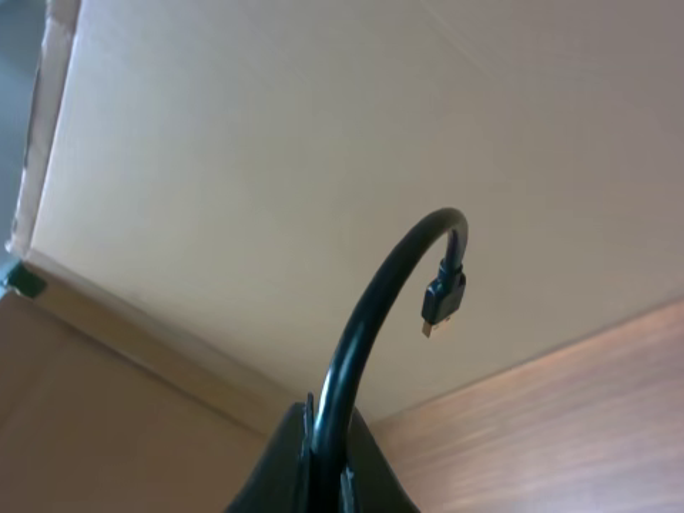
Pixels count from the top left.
Do you think the surface at (257, 304) or the surface at (650, 331) is closer to the camera? Answer: surface at (650, 331)
The surface at (433, 173): more than 52 inches from the lens or not? Answer yes or no. Answer: no
Between the surface at (121, 309) and the surface at (552, 59), which is nearer the lens? Answer: surface at (552, 59)
